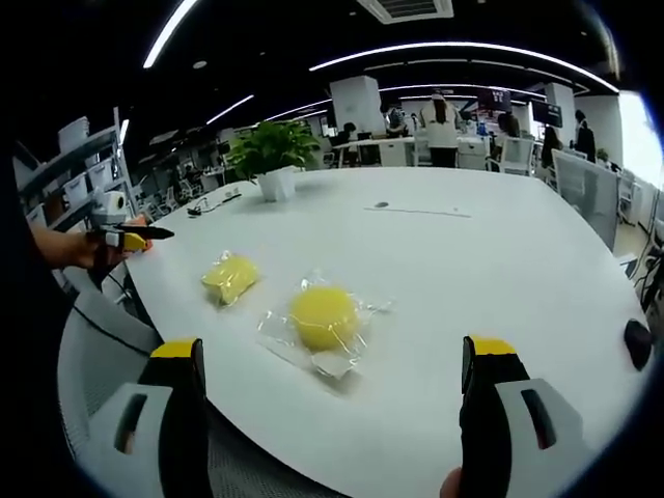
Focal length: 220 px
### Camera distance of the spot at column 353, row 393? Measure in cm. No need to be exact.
Estimated at 18 cm.

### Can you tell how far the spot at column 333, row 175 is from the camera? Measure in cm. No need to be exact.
Roughly 112 cm from the viewpoint.

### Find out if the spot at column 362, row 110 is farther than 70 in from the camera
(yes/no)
Yes.

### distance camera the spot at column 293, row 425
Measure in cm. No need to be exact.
Roughly 15 cm from the viewpoint.

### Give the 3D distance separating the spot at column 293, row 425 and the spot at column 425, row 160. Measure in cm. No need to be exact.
About 331 cm, straight-line.

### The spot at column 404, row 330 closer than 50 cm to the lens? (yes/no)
Yes.

